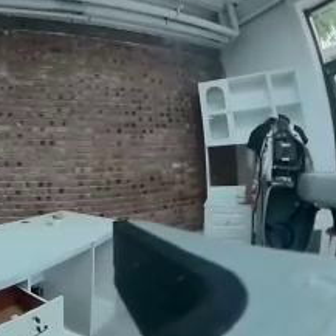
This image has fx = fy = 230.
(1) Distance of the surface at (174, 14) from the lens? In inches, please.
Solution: Approx. 76.8in
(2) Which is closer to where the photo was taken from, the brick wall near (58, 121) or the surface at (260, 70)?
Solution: The brick wall near (58, 121)
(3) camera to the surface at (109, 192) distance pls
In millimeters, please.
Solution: Approx. 2031mm
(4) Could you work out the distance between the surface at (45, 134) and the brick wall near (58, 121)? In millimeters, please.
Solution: Approx. 148mm
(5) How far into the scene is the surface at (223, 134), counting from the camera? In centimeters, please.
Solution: Approx. 237.1cm
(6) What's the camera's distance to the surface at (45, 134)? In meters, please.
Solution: Approx. 1.651m
